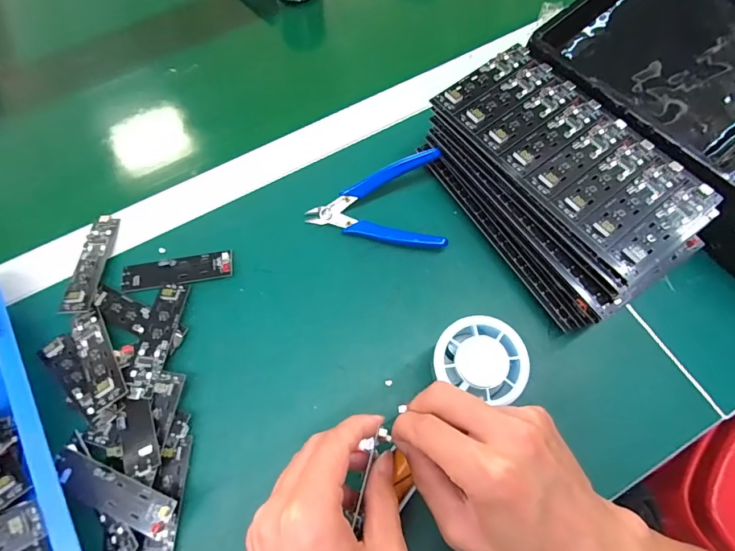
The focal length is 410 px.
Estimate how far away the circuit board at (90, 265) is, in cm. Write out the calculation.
Opposite edges: (109, 215), (74, 313)
Physical span across the view ≈ 8.7 cm
Span in the image = √((109 − 74)² + (313 − 215)²) = 104 px
Depth = focal length × physical span ÷ span in the image = 410 × 8.7 ÷ 104 = 34.3 cm
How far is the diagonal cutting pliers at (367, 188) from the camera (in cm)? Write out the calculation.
Opposite edges: (306, 222), (440, 151)
Physical span across the view ≈ 13.0 cm
Span in the image = √((440 − 306)² + (222 − 151)²) = 152 px
Depth = focal length × physical span ÷ span in the image = 410 × 13.0 ÷ 152 = 35.1 cm
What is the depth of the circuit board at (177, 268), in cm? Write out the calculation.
Opposite edges: (121, 279), (233, 263)
Physical span across the view ≈ 9.3 cm
Span in the image = √((233 − 121)² + (279 − 263)²) = 113 px
Depth = focal length × physical span ÷ span in the image = 410 × 9.3 ÷ 113 = 33.7 cm
